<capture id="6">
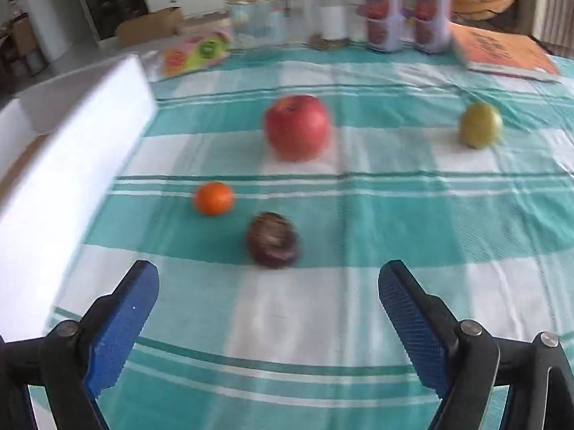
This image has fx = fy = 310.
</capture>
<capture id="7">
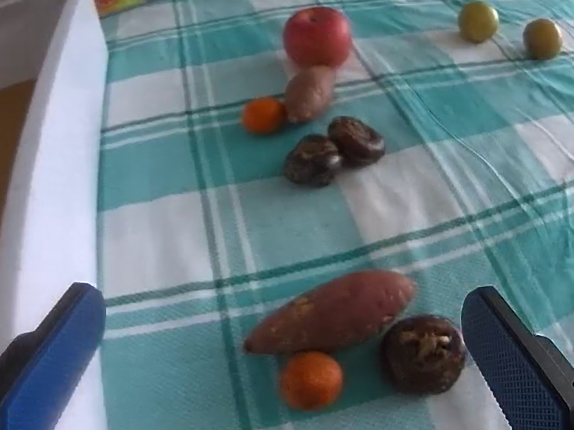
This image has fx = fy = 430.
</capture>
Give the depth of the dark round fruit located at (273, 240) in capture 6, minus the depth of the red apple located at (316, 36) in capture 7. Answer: -160 mm
